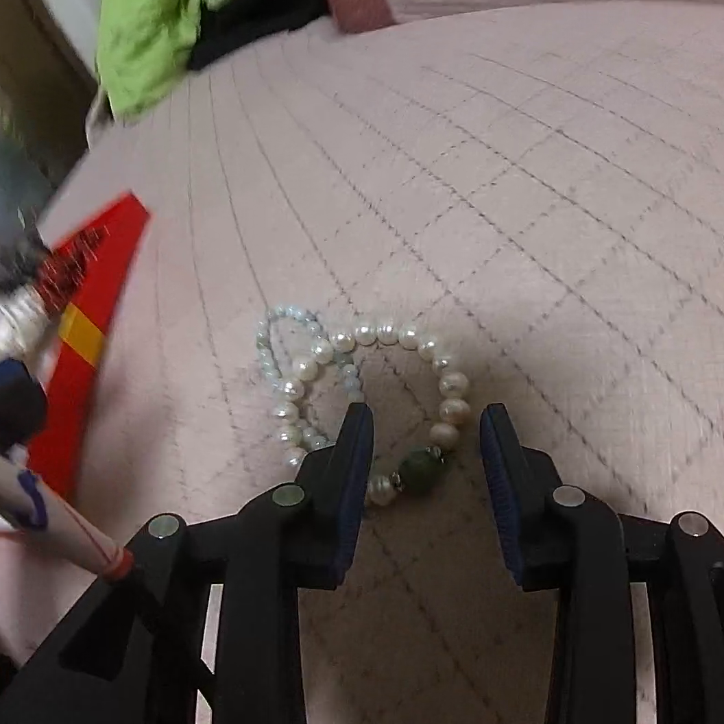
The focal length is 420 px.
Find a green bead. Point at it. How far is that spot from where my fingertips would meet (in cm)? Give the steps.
Where the fingertips would meet: pixel (427, 422), depth: about 12.9 cm
Green bead: pixel (421, 469), depth: about 11.9 cm
Forward = object depth - fingertip depth = 11.9 - 12.9 = -1.0 cm
Right of the fingertips: about -0.2 cm
Down from the fingertips: about 1.2 cm
Total distance = sqrt(forward^2 + right^2 + down^2) = sqrt((-1.0)^2 + (-0.2)^2 + 1.2^2) = 1.6 cm
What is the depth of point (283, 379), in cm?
16.1
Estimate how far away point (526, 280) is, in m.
0.156
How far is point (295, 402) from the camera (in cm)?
15.2
